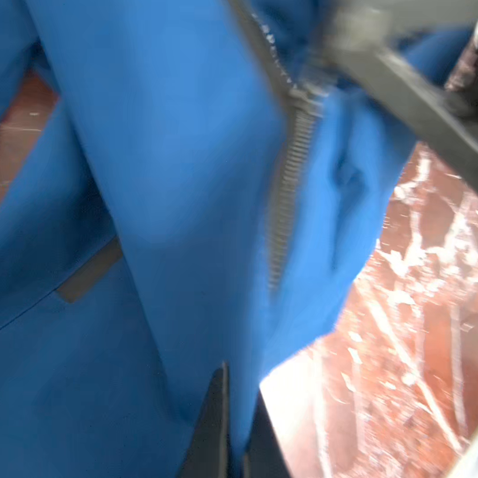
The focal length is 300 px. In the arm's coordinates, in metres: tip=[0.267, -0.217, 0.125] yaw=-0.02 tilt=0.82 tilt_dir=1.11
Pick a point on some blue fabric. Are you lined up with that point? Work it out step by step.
Blue fabric: at (63, 391)
Going straight down, the gripper lands at: (156, 342)
Offset right in the image ≈ -0.051 m
Offset up in the image ≈ -0.017 m
Image right, in the arm's axes = (cos(yaw), sin(yaw)) = (cos(-0.02), sin(-0.02)) = (1.000, -0.020)
Image up, in the arm's axes = (-sin(yaw), cos(yaw)) = (0.020, 1.000)
Move = offset right · image right + offset up · image up = -0.051 · (1.000, -0.020) + (-0.017) · (0.020, 1.000) = (-0.051, -0.016) m
New position = tip + move = (0.267, -0.217) + (-0.051, -0.016) = (0.216, -0.233) m
Distance to move = √((-0.051)² + (-0.016)²) = 0.053 m
Lined up (within 0.02 m)? 0.053 ≥ 0.02, so no
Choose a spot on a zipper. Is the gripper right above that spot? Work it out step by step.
Zipper: at (300, 96)
Going straight down, the gripper lands at: (156, 342)
Offset right in the image ≈ 0.011 m
Offset up in the image ≈ 0.084 m
Image right, in the arm's axes = (cos(yaw), sin(yaw)) = (cos(-0.02), sin(-0.02)) = (1.000, -0.020)
Image up, in the arm's axes = (-sin(yaw), cos(yaw)) = (0.020, 1.000)
Move = offset right · image right + offset up · image up = 0.011 · (1.000, -0.020) + 0.084 · (0.020, 1.000) = (0.013, 0.084) m
New position = tip + move = (0.267, -0.217) + (0.013, 0.084) = (0.280, -0.133) m
Distance to move = √(0.013² + 0.084²) = 0.085 m
Lined up (within 0.02 m)? 0.085 ≥ 0.02, so no
